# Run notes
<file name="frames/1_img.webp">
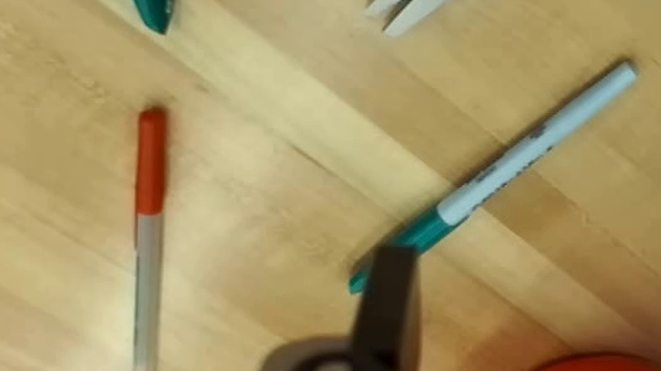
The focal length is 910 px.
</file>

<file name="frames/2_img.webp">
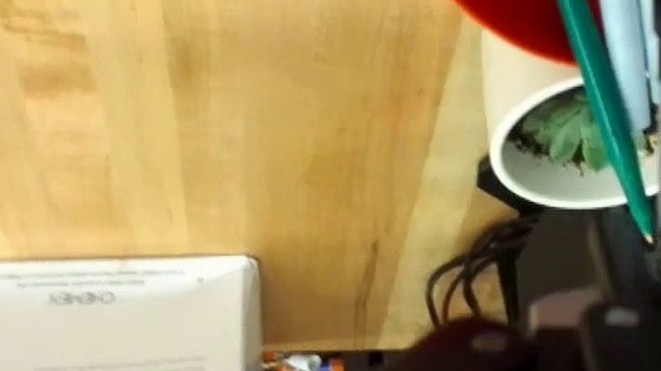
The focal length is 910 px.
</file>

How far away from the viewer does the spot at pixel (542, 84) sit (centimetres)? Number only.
28.1

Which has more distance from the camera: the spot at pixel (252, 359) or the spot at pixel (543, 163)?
spot at pixel (252, 359)

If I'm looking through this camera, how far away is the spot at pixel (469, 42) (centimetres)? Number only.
34.0

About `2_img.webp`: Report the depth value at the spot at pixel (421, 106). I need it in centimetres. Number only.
37.3

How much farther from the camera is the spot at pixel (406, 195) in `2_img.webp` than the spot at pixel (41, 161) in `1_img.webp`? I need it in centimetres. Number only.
6.8

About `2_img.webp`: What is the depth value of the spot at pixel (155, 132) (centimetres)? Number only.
38.8

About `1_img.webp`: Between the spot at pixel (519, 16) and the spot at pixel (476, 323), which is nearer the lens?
spot at pixel (519, 16)

